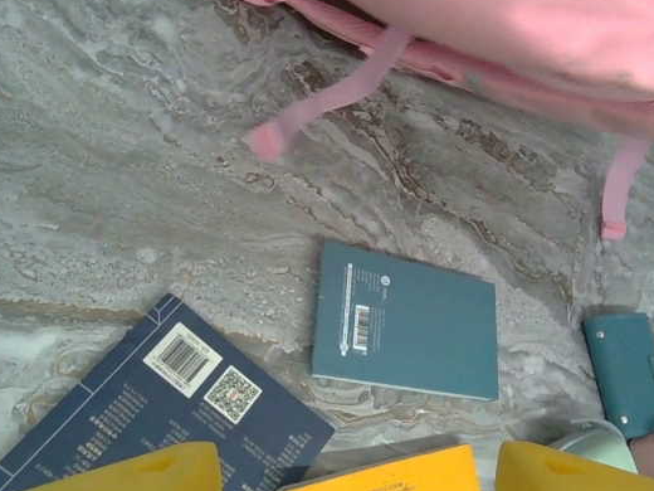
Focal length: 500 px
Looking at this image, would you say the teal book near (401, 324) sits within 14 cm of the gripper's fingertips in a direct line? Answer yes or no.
No

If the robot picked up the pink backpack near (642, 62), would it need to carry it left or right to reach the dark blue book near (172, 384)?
Left

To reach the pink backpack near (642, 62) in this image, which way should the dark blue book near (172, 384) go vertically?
Up

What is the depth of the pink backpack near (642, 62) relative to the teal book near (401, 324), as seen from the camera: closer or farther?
Closer

